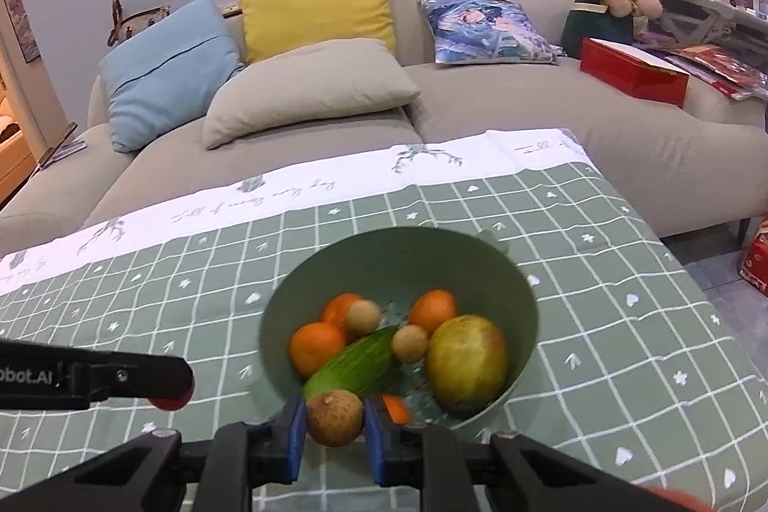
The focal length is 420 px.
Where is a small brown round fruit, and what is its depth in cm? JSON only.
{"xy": [409, 341], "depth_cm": 29.0}
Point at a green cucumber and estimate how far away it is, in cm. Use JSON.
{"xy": [357, 369], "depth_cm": 25.7}
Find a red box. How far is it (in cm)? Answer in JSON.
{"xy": [645, 81], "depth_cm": 66.7}
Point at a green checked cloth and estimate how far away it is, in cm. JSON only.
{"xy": [639, 384], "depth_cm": 27.0}
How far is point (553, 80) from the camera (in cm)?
78.0
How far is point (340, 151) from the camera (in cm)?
68.6
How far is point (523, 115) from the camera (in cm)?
67.9
